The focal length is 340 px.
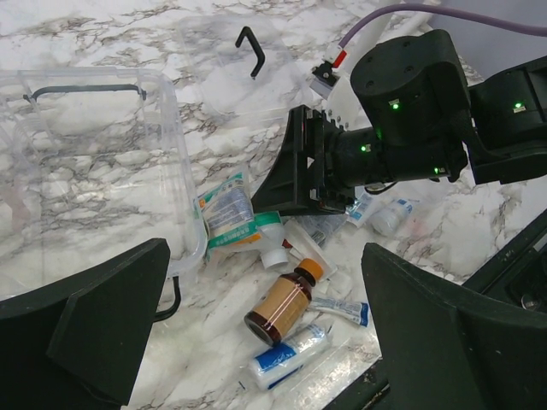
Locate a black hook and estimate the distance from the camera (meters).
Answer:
[259, 53], 0.496 meters

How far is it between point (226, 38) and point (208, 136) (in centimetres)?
21.9

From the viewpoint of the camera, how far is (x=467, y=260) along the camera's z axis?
0.481m

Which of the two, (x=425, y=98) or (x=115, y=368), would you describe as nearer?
(x=115, y=368)

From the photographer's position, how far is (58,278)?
34.2 centimetres

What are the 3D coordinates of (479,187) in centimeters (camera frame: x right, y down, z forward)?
(34.1, -3.6, 55.5)

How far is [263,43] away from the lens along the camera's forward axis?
0.589 metres

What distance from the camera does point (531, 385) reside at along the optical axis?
0.181 feet

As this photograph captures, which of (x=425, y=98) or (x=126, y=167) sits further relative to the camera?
(x=126, y=167)

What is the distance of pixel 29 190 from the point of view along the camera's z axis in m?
0.376

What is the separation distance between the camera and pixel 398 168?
0.295 meters

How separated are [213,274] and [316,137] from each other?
0.191 metres

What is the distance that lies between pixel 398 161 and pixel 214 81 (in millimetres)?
342

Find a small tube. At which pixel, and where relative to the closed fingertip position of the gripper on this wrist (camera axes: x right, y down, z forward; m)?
(342, 308), offset (0.084, 0.098, 0.242)

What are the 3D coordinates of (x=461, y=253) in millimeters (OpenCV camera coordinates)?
(271, 64, 484)

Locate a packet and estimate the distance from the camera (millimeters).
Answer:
(227, 212), 365 millimeters

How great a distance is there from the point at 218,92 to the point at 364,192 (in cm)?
26.6

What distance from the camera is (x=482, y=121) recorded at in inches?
10.25

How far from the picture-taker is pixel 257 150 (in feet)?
1.569

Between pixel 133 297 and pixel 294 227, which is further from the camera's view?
pixel 294 227
